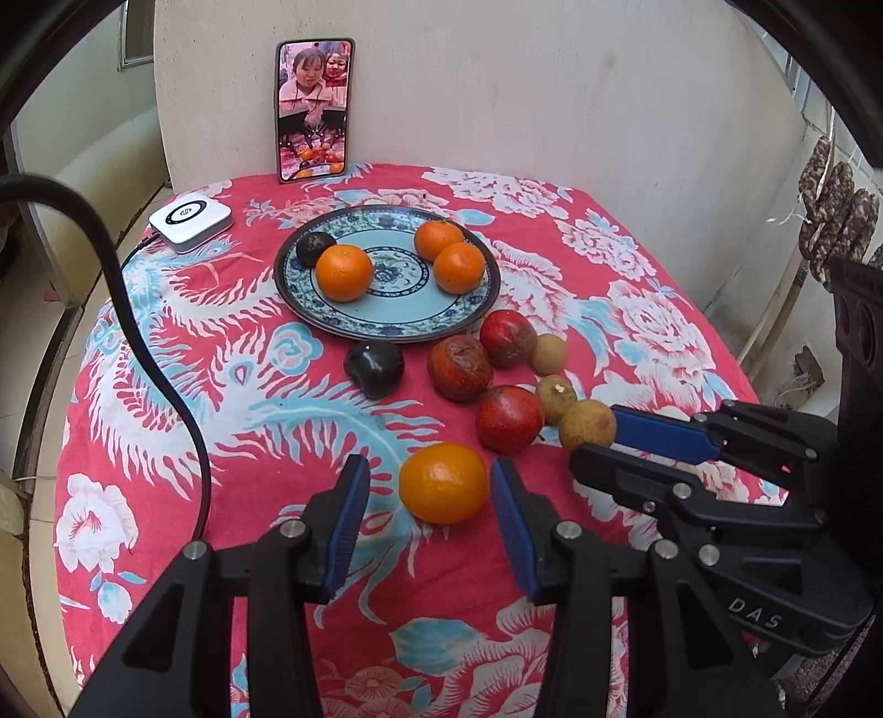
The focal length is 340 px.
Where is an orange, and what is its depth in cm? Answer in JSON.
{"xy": [442, 479], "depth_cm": 12.0}
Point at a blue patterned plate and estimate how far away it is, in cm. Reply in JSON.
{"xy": [403, 307], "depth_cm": 20.1}
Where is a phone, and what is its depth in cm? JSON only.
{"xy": [314, 115], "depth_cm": 24.6}
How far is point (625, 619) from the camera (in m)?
0.11
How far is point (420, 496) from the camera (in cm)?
11.9
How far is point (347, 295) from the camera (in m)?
0.18
